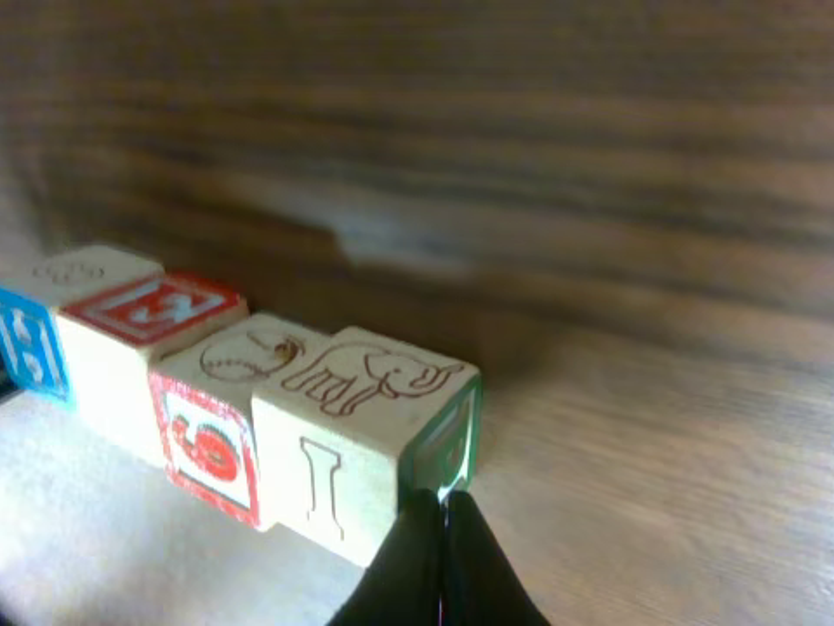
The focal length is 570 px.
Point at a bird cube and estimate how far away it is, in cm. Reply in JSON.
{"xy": [26, 294], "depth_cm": 13.0}
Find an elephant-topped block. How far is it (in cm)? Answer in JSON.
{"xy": [365, 414], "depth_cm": 9.5}
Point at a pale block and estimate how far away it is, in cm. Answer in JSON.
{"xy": [153, 315], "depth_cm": 12.4}
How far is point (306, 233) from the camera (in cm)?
12.2
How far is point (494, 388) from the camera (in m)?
0.112
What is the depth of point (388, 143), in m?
0.105
